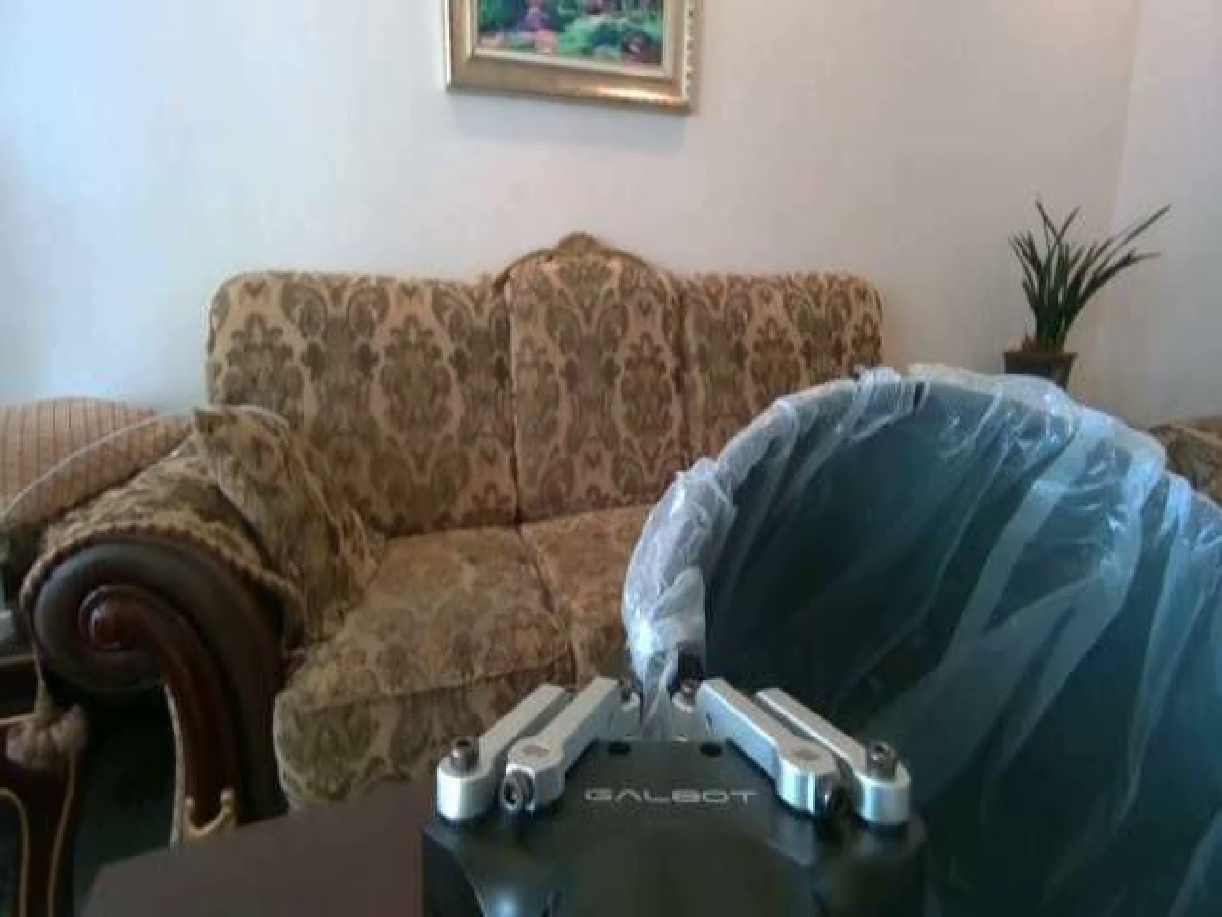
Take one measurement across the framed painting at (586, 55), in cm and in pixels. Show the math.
True size ≈ 80.3 cm
Edges: (447, 55), (695, 55)
Size in the image = 695 − 447 = 248 px
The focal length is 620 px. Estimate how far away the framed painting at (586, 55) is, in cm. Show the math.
Distance = focal length × true size / size in the image = 620 × 80.3 / 248 = 200.8 cm
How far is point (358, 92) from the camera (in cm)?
179.0
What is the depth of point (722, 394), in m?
1.922
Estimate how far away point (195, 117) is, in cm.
167.4
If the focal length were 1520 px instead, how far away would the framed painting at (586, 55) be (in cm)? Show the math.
Distance = focal length × true size / size in the image = 1520 × 80.3 / 248 = 492.2 cm
